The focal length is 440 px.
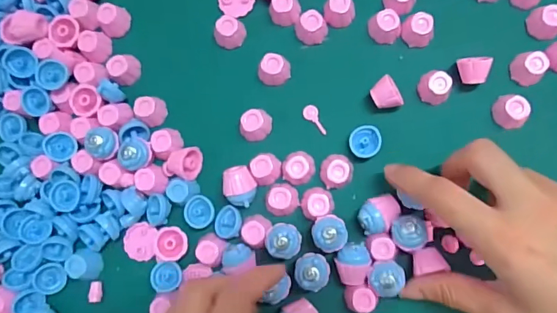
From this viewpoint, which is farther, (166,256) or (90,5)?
(90,5)

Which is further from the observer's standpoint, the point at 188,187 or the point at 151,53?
the point at 151,53

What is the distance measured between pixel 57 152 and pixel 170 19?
0.373ft

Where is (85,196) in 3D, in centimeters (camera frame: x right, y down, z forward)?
(-11.9, 2.5, 27.8)

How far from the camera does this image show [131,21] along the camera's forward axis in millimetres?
305

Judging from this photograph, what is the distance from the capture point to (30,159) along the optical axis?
0.29 metres

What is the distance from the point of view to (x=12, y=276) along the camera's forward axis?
0.927 feet

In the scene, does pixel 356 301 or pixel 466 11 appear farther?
pixel 466 11

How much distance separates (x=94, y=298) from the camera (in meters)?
0.28

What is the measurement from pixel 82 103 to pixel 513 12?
27.9 cm

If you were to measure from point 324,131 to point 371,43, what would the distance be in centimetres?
6.4

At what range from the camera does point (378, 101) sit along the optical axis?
266 mm

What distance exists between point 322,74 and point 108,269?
0.18 meters

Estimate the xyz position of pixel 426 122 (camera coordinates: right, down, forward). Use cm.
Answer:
(9.3, -2.1, 27.5)

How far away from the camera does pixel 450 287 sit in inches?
9.22

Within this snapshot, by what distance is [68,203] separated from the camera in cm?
28.1

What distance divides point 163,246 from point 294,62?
14.2cm

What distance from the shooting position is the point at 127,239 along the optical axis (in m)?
0.28

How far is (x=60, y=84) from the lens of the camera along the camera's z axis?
11.32 inches

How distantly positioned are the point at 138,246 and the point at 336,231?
0.413ft

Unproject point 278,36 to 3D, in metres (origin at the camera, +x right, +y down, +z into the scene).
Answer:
(0.000, -0.078, 0.291)
